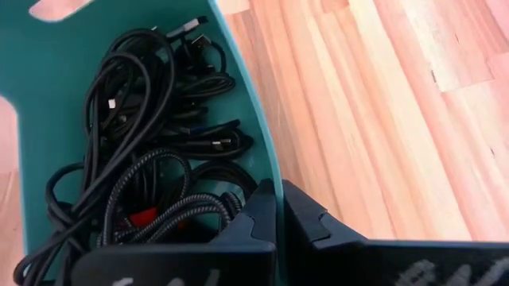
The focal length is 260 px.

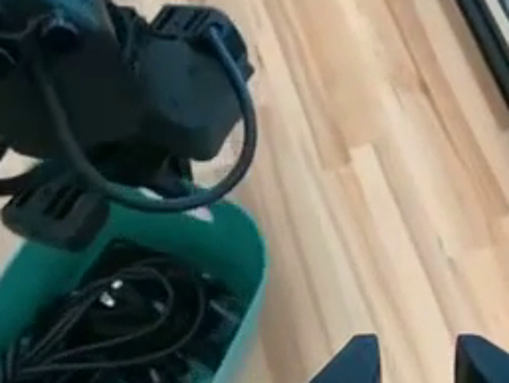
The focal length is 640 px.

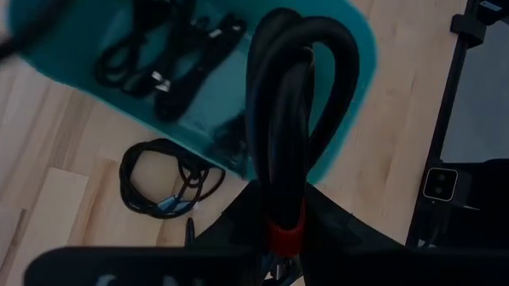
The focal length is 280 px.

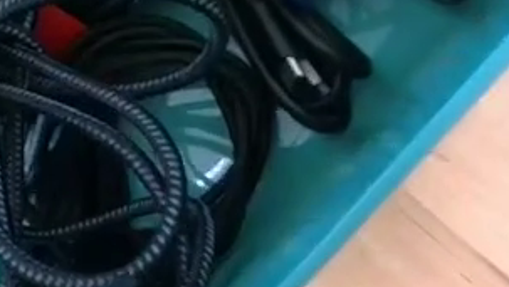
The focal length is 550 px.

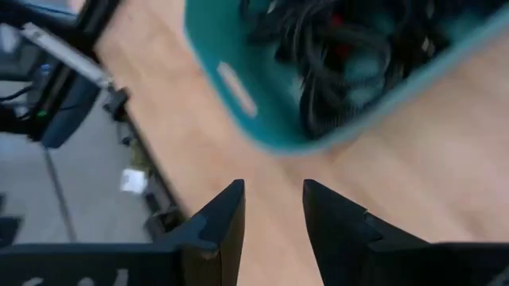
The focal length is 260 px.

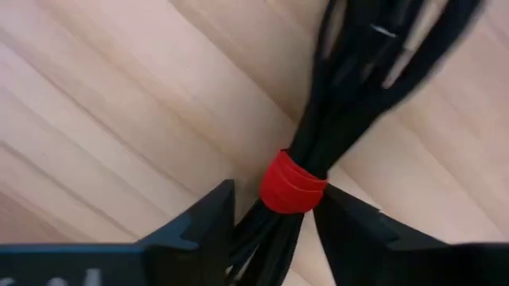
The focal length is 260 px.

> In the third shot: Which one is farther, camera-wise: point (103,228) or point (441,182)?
Point (441,182)
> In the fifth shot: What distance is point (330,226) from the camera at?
3.1 inches
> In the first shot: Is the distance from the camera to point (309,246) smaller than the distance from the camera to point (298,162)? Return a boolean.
True
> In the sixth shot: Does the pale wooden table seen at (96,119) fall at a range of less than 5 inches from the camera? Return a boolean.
True
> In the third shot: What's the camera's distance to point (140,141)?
12.8 inches
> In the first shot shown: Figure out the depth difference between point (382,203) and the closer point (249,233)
5.7 inches
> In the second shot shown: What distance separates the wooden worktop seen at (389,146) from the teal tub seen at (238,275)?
7.3 inches
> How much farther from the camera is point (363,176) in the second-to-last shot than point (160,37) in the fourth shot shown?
2.8 inches
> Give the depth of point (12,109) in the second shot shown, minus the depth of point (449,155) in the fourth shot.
3.6 inches
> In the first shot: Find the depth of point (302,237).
2.7 inches
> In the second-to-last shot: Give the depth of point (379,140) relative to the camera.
9.6 inches
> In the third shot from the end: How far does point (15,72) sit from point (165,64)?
1.9 inches
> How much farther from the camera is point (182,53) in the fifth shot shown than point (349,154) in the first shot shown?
6.7 inches
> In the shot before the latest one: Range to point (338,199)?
3.3 inches
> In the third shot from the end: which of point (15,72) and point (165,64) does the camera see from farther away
Point (165,64)
